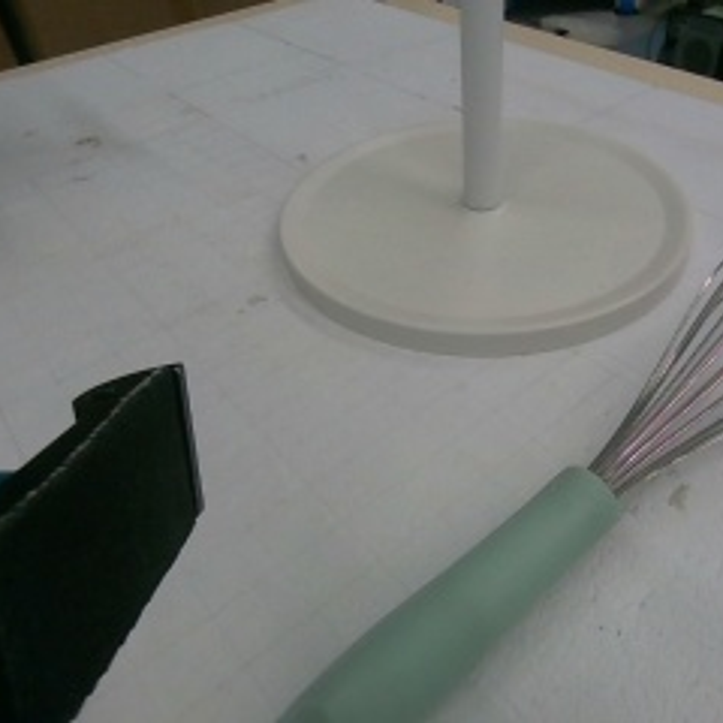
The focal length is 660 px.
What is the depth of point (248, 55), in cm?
55.3
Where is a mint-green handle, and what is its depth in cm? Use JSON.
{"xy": [402, 667], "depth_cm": 15.7}
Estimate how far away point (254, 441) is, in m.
0.240
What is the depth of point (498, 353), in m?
0.267
